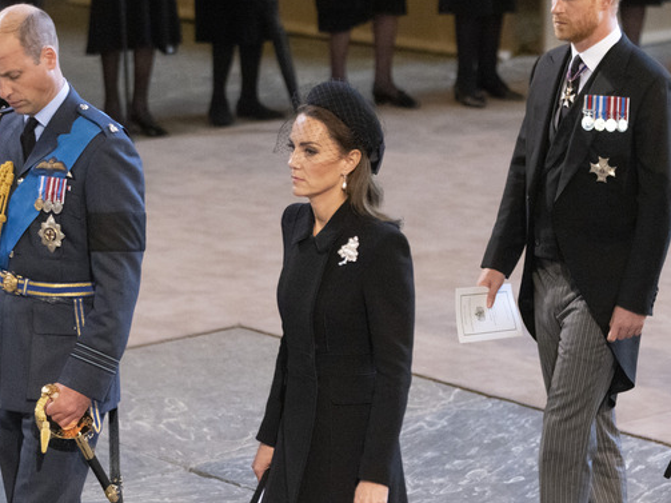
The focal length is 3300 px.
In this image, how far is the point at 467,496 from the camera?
10631 mm

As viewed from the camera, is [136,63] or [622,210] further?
[136,63]

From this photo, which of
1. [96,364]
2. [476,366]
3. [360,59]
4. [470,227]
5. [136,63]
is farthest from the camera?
[360,59]

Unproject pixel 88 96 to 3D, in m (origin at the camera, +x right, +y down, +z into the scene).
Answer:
(-1.77, -1.11, 23.71)

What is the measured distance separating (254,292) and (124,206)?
287 inches

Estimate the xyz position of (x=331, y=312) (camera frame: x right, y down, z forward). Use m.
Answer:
(-0.01, 0.13, 7.25)

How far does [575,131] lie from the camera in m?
8.64

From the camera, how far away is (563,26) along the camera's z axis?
866cm

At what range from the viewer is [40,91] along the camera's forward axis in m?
7.88

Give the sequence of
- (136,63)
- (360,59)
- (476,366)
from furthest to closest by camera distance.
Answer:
1. (360,59)
2. (136,63)
3. (476,366)

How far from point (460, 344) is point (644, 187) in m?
5.36

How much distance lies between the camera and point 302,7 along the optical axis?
30295 millimetres

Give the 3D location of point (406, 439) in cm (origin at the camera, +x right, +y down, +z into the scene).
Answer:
(25, 67, 1168)

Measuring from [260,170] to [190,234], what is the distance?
2.85 m

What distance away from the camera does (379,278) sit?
7.19 meters

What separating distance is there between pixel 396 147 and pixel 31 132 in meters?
13.0

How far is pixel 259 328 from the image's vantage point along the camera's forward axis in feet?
46.5

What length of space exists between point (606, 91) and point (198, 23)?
1382 centimetres

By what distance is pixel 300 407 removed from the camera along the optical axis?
734cm

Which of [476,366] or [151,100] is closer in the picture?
[476,366]

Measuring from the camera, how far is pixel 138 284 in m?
8.00

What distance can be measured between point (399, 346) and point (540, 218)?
1863mm

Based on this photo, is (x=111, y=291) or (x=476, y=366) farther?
(x=476, y=366)
